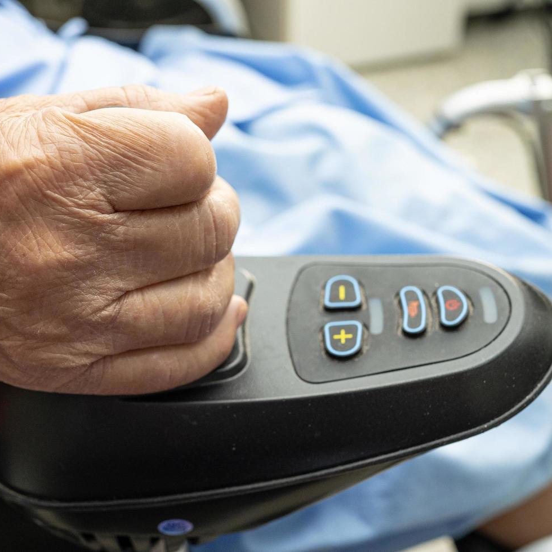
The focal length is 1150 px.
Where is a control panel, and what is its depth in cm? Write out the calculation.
Position in the image: (390, 317)
Edges: (288, 328), (508, 305)
Size in pixels = sqrt((508 - 288)^2 + (328 - 305)^2) = 221 px
Real size: about 7.2 cm
Depth = focal length * real size / size in pixels = 1150 * 7.2 / 221 = 37.5 cm
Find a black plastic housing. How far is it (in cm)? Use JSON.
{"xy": [254, 418], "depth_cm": 35.4}
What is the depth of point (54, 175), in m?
0.32
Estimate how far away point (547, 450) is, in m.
0.47
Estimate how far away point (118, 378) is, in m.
0.35
